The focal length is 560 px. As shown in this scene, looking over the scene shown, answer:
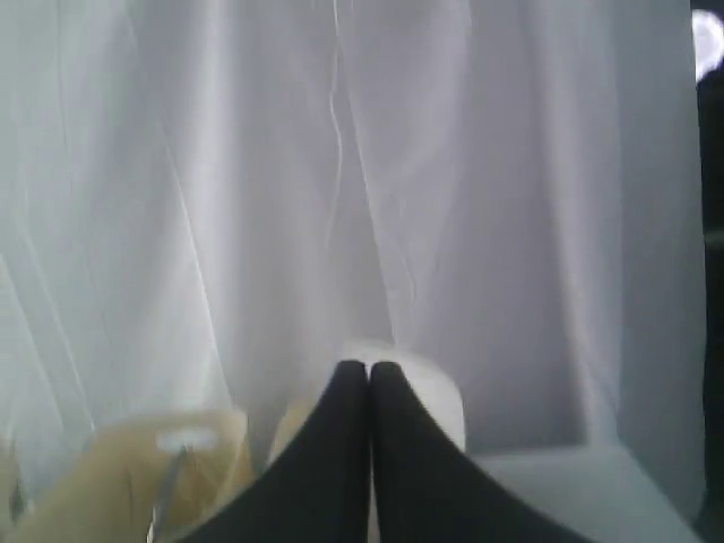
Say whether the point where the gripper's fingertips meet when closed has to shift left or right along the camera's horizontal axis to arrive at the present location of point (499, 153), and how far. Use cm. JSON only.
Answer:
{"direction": "right", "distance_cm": 17.0}

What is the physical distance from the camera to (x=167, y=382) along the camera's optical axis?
2.546 feet

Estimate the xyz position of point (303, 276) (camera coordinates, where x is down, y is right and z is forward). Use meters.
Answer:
(0.037, -0.076, 0.740)

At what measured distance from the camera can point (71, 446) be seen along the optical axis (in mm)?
800

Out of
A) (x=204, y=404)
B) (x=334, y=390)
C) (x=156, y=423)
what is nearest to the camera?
(x=334, y=390)

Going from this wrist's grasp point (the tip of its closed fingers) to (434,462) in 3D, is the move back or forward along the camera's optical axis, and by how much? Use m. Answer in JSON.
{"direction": "back", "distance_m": 0.042}

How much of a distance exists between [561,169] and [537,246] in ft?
0.34

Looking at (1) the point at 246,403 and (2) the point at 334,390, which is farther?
(1) the point at 246,403

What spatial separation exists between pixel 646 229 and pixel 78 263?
2.400ft

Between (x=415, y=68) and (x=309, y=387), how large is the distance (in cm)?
44.4

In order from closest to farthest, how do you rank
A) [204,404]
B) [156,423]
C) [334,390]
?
[334,390] < [156,423] < [204,404]

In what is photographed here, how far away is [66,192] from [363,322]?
0.42 metres

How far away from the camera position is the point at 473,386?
79.0cm

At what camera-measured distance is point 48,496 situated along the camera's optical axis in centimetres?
56.8

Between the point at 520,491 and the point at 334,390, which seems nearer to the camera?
the point at 334,390

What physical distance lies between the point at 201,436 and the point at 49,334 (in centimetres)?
31.0

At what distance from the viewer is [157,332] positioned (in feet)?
2.50

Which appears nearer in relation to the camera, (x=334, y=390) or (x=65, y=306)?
(x=334, y=390)

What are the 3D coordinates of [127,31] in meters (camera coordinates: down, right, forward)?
(-0.259, -0.278, 0.671)

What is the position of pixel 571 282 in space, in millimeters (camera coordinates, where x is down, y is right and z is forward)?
(44, 276, 731)

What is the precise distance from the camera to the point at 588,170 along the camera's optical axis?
0.68 meters

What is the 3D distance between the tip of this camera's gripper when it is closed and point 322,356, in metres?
0.66

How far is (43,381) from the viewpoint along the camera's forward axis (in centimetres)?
78.0

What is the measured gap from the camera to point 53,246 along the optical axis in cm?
73.9

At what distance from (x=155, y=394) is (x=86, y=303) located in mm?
155

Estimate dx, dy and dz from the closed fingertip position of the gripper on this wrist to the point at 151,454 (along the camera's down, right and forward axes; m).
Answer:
(0.195, -0.231, 0.502)

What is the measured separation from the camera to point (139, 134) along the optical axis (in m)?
0.70
